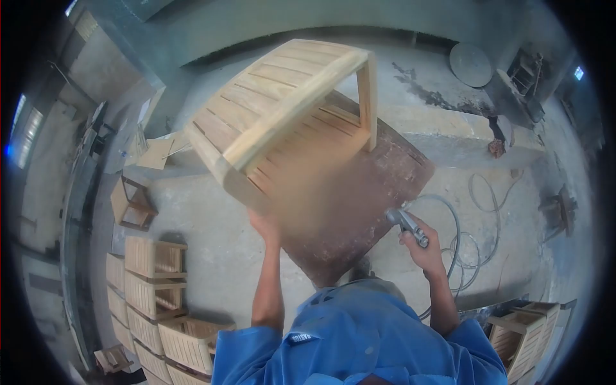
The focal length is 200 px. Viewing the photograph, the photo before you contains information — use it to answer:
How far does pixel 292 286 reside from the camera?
134.5 cm

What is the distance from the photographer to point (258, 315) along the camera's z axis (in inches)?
14.45

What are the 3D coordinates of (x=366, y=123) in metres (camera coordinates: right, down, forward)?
(0.197, -0.250, 0.647)

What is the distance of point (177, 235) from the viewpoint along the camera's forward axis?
1.59 meters

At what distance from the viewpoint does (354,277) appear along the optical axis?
1227mm

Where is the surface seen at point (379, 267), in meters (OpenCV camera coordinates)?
(0.488, 0.525, 1.269)

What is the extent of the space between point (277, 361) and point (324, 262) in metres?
0.54

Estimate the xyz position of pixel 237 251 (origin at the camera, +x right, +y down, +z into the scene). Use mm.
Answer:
(-572, 457, 1432)

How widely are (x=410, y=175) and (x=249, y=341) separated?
826 millimetres

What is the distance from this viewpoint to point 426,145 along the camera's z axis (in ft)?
3.65

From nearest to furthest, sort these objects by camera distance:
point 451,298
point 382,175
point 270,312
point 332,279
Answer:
point 451,298
point 270,312
point 332,279
point 382,175

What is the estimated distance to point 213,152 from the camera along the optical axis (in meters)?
0.35

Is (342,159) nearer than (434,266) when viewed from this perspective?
No

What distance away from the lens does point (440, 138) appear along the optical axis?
103.3cm

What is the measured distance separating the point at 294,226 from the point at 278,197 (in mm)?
128

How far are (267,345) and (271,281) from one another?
0.571 feet

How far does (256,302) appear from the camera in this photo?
388 millimetres

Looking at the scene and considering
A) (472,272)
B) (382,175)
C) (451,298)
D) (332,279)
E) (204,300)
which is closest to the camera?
(451,298)

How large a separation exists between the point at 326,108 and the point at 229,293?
1.49 m

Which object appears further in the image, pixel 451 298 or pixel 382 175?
pixel 382 175

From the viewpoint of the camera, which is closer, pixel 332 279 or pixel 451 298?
pixel 451 298

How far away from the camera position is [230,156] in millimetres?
326

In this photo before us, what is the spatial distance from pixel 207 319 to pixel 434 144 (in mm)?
2310
